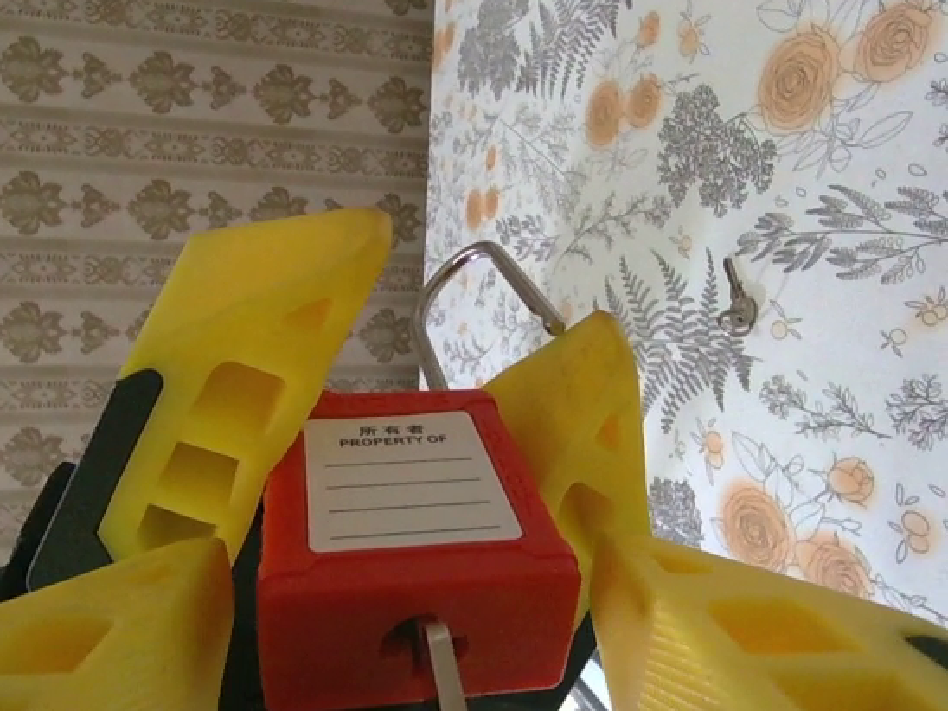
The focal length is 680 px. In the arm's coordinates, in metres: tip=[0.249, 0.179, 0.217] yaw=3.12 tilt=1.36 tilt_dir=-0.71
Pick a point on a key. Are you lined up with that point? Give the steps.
Key: at (445, 678)
Going straight down, the gripper lands: right of the picture
Offset right in the picture: about 0.014 m, after correcting for the viewing angle (in raw pixels, the point is left of the landing spot)
Offset up in the picture: about -0.011 m
Picture right, in the arm's axes = (cos(yaw), sin(yaw)) = (cos(3.12), sin(3.12)) = (-1.000, 0.022)
Picture up, in the arm's axes = (-sin(yaw), cos(yaw)) = (-0.022, -1.000)
Move = offset right * picture right + offset up * picture up = 0.014 * (-1.000, 0.022) + (-0.011) * (-0.022, -1.000) = (-0.014, 0.011) m
New position = tip + move = (0.249, 0.179) + (-0.014, 0.011) = (0.235, 0.190) m
Distance to move = sqrt((-0.014)^2 + 0.011^2) = 0.018 m
Lined up (within 0.02 m)? 0.018 < 0.02, so yes
